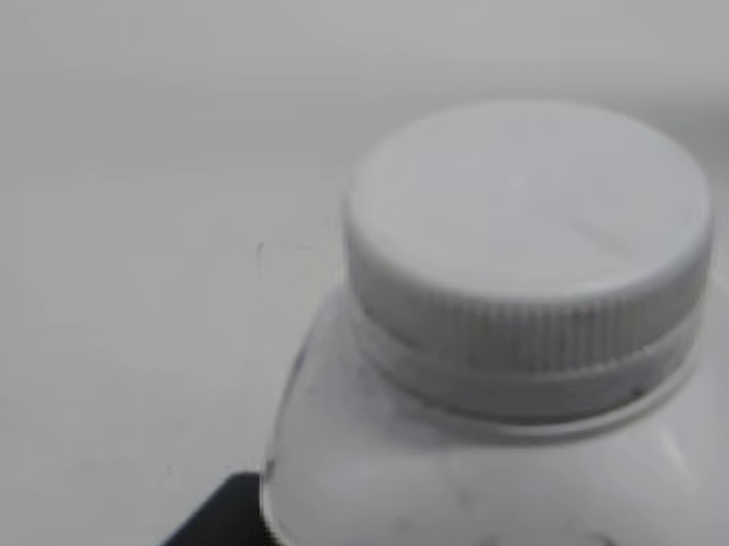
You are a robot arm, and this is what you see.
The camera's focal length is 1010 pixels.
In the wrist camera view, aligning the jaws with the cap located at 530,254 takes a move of 0.1 cm to the right and 3.9 cm up.
